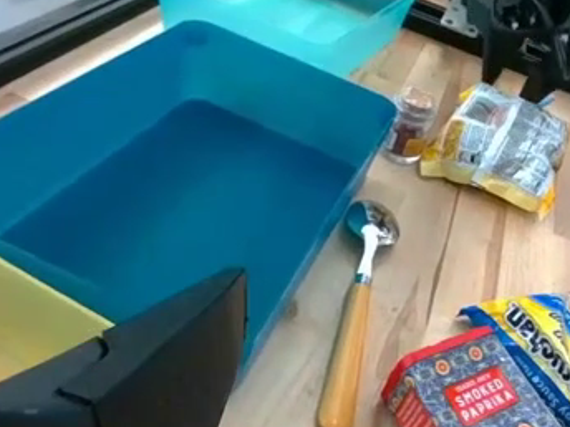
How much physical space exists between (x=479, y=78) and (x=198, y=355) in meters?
0.617

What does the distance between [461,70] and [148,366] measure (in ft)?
2.066

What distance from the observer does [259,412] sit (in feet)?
0.944

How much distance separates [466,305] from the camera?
360 millimetres

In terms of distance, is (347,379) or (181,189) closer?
(347,379)

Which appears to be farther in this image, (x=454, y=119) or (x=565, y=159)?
(x=565, y=159)

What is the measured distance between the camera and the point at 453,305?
0.358 metres

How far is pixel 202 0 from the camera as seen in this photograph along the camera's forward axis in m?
0.491

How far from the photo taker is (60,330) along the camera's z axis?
256 millimetres

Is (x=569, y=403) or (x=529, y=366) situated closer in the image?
(x=569, y=403)

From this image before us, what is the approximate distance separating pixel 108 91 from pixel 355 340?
0.237 metres

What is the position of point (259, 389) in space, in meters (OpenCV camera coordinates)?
(-0.013, 0.095, 0.298)

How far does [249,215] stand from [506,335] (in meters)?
0.190

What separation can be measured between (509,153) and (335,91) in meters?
0.156

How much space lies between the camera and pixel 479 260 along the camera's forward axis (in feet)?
1.289

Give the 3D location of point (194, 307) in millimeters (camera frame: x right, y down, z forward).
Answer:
(-14, 15, 89)

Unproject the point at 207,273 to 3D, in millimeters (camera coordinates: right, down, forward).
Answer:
(-46, 37, 348)

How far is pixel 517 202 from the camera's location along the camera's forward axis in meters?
0.429

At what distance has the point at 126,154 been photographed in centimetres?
41.3

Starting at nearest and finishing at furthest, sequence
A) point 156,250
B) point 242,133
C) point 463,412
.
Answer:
point 463,412 < point 156,250 < point 242,133

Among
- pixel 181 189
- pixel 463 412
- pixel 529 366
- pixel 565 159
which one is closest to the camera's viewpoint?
pixel 463 412

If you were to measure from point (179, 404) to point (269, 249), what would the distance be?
288 millimetres

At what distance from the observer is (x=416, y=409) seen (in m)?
0.264
